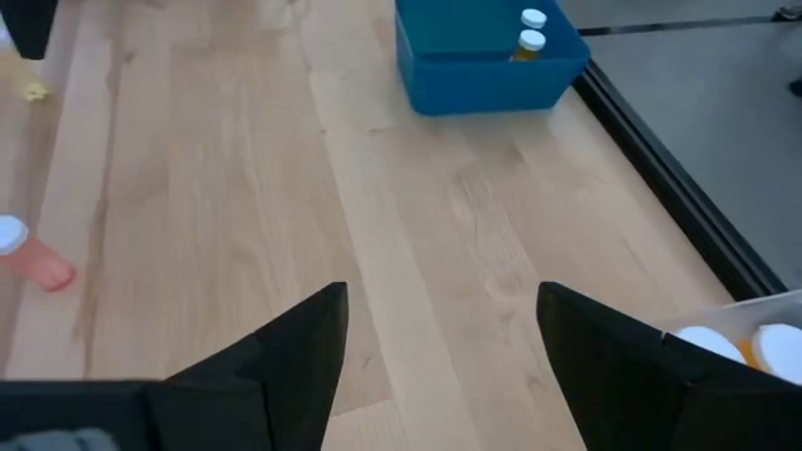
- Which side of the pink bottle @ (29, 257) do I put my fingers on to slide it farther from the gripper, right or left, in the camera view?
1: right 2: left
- 1
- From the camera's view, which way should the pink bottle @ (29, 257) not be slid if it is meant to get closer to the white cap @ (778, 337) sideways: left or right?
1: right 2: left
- 2
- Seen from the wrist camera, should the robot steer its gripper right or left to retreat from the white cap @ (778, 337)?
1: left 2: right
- 1
